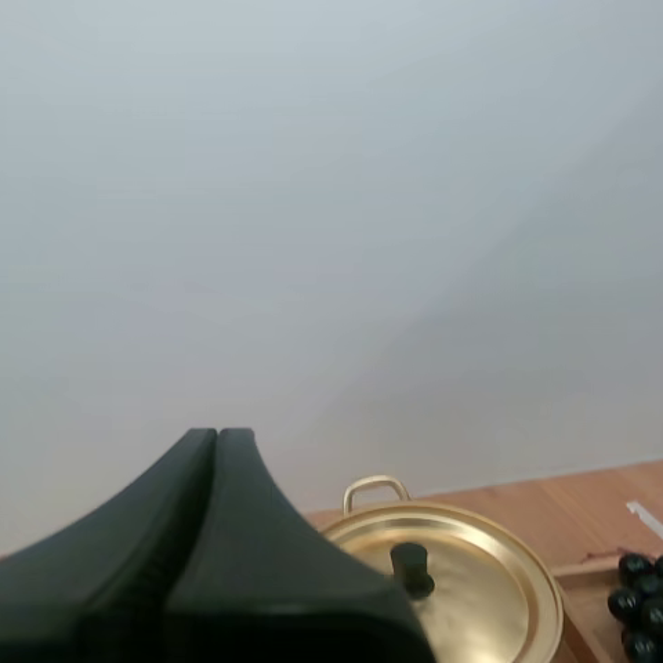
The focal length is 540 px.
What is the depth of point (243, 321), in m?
0.495
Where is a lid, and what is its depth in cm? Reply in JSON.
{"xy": [486, 601], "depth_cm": 32.1}
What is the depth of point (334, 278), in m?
0.486
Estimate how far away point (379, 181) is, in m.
0.462
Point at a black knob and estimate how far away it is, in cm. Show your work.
Pixel: (406, 555)
Edges: (406, 544), (418, 599)
Size in pixels = √((418 - 406)² + (599 - 544)²) = 56 px
True size ≈ 3.3 cm
Distance from the camera = focal length · true size / size in pixels = 540 · 3.3 / 56 = 31.8 cm
